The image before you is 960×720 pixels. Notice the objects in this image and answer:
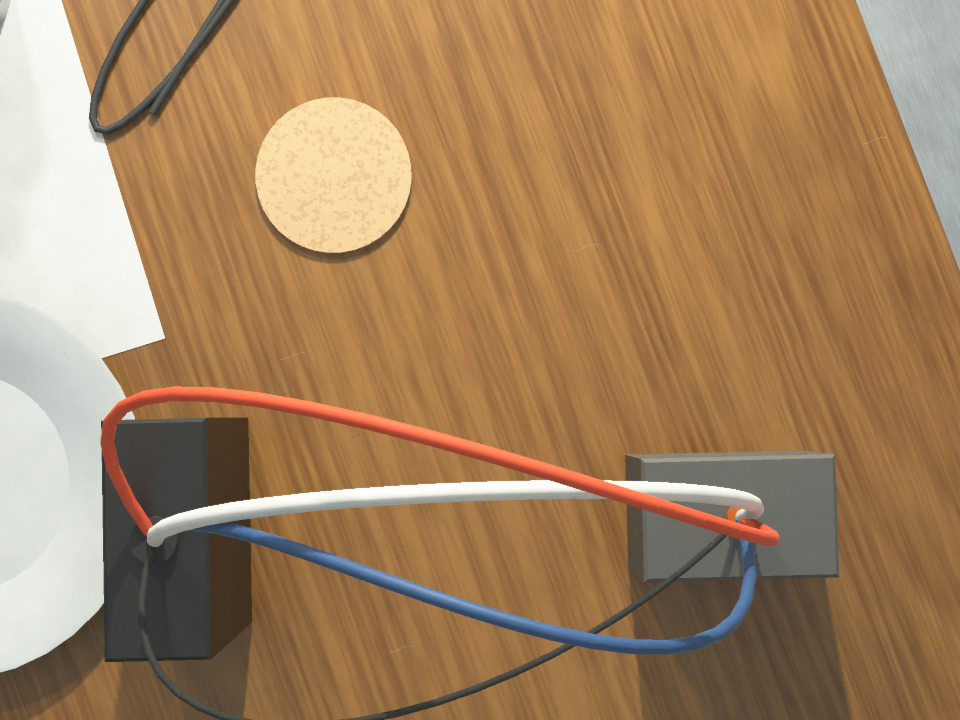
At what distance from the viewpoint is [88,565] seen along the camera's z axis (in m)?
0.878

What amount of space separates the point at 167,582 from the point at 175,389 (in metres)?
0.146

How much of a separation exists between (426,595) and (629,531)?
29.5 cm

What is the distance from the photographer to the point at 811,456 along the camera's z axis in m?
0.805

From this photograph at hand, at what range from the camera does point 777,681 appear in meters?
0.889

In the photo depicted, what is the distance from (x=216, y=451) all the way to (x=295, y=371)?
4.88 inches

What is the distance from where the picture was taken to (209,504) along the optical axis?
2.487ft

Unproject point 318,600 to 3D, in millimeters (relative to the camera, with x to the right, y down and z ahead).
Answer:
(-96, 142, 891)

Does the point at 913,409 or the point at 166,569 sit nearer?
the point at 166,569

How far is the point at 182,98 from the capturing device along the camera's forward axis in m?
0.902

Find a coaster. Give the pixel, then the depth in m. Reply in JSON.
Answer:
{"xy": [333, 175], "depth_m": 0.896}

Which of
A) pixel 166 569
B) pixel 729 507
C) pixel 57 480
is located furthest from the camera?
pixel 57 480

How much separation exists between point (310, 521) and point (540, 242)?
21.5 centimetres

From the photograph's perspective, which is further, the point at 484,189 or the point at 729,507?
the point at 484,189

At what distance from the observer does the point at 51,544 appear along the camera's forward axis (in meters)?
0.887

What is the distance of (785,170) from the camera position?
90.1 cm

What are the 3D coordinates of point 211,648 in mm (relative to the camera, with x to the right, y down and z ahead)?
(-134, 144, 754)

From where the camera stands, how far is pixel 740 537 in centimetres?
63.6
